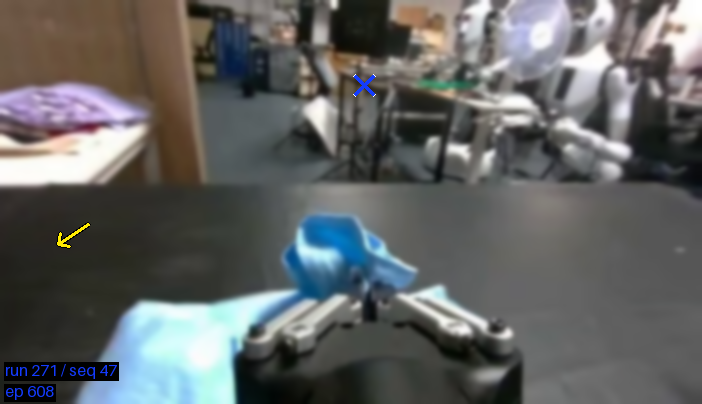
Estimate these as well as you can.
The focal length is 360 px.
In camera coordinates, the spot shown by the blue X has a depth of 2.30 m.
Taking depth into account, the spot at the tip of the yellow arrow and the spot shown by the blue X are 2.09 m apart.
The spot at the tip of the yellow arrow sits 0.42 m from the camera.
